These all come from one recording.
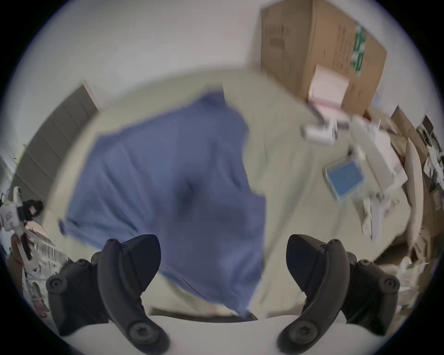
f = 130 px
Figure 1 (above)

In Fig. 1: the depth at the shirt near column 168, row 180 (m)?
0.268 m

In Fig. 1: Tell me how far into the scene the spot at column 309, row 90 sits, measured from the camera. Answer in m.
0.380 m

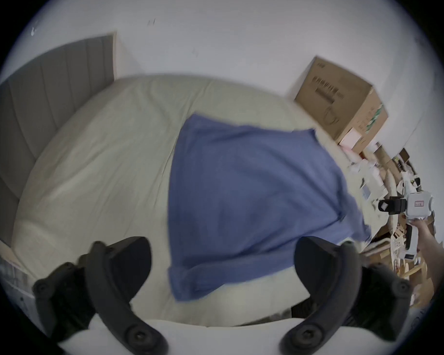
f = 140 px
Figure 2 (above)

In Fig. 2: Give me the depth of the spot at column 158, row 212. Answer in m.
0.223 m

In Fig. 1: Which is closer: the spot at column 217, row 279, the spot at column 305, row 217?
the spot at column 217, row 279

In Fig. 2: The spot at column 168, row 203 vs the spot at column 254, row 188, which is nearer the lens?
the spot at column 168, row 203

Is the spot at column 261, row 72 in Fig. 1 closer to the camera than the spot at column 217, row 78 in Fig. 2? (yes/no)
yes

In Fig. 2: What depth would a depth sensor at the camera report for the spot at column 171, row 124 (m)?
0.372 m

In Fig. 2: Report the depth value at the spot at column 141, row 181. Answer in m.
0.246 m

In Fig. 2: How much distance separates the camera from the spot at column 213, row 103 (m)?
0.522 m

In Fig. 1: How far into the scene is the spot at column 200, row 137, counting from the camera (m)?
0.325 m

